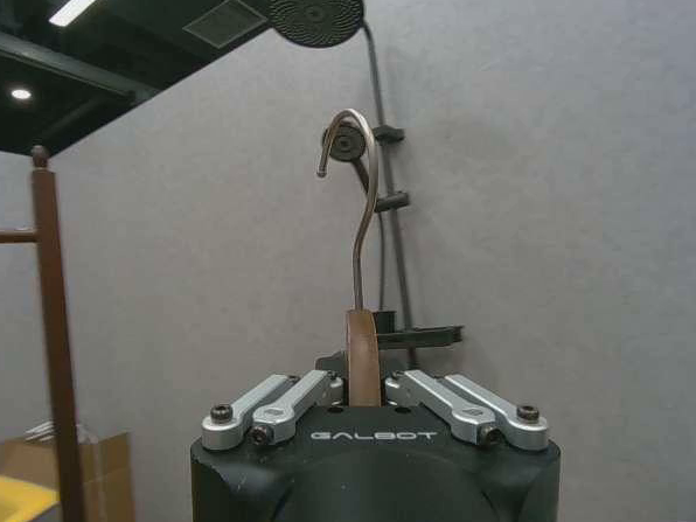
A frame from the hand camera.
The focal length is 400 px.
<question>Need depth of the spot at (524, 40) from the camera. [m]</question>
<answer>Approximately 0.951m.</answer>
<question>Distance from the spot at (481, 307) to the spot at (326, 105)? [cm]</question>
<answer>roughly 74.5cm</answer>
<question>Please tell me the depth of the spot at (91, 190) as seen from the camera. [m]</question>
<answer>The spot at (91, 190) sits about 1.868m away.</answer>
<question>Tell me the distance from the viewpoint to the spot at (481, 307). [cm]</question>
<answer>It's 100.2cm away.</answer>
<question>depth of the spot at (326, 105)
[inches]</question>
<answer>It's about 48.2in away.</answer>
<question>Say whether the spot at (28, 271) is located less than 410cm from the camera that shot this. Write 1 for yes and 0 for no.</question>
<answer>1</answer>
